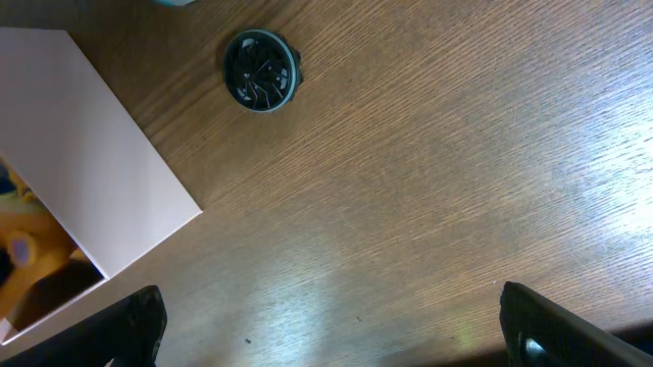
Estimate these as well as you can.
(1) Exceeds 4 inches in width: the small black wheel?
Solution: No
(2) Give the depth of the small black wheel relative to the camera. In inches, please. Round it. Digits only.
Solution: 9
